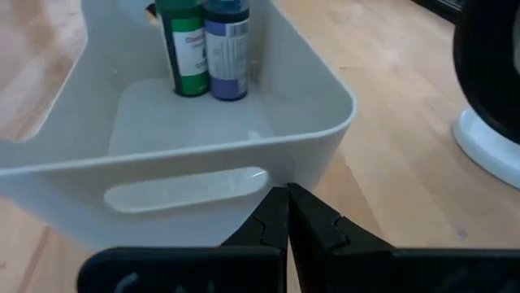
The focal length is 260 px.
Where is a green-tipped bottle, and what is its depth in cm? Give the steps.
Position in the image: (179, 12)
Edge pixels: (167, 49), (205, 45)
Apparent span = √((205 - 167)² + (49 - 45)²) = 38 px
Real span ≈ 2.9 cm
Distance = focal length · real span / apparent span = 260 · 2.9 / 38 = 19.8 cm
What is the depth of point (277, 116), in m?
0.207
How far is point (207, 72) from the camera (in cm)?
22.8
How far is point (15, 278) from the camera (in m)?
0.127
